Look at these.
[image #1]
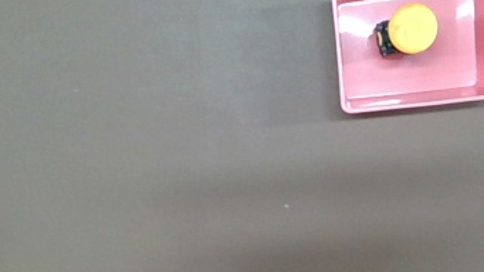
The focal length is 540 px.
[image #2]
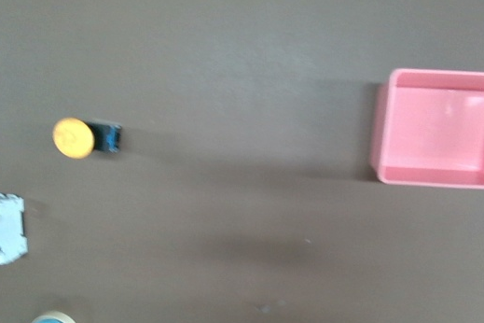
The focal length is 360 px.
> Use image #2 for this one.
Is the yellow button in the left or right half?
left
